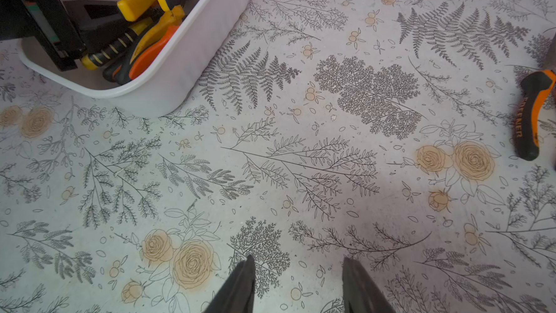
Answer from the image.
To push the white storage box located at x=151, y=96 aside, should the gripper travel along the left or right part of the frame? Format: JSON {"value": "left"}
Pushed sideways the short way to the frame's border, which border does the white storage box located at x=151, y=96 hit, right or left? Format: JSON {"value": "left"}
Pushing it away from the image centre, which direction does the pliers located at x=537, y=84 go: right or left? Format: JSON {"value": "right"}
